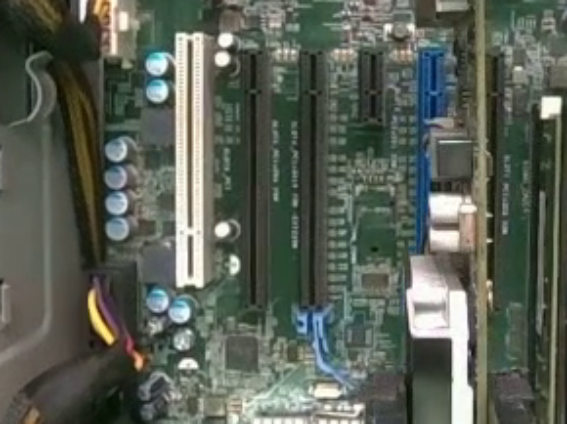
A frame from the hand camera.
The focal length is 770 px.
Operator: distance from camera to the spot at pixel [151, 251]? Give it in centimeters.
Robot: 28.1
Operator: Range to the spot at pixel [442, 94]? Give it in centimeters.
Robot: 26.0
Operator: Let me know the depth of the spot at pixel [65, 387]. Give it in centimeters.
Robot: 22.8
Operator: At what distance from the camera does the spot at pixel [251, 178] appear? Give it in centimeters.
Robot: 27.2
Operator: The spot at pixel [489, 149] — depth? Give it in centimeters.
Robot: 26.5
